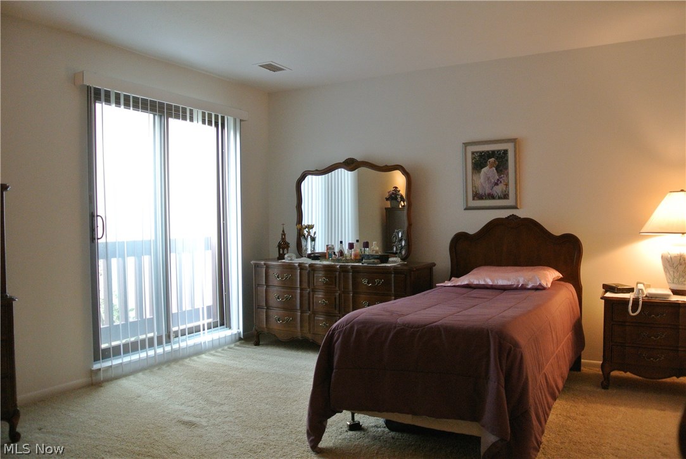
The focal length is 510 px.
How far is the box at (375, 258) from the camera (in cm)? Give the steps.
Edge pixels: (361, 257), (389, 257)
Physical size ≈ 23.8 cm
Apparent size = 389 − 361 = 28 px
Depth = focal length × physical size ÷ apparent size = 510 × 23.8 ÷ 28 = 433.5 cm
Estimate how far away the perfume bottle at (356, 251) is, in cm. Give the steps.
Edge pixels: (356, 239), (356, 261)
Physical size ≈ 19.1 cm
Apparent size = 261 − 239 = 22 px
Depth = focal length × physical size ÷ apparent size = 510 × 19.1 ÷ 22 = 442.8 cm
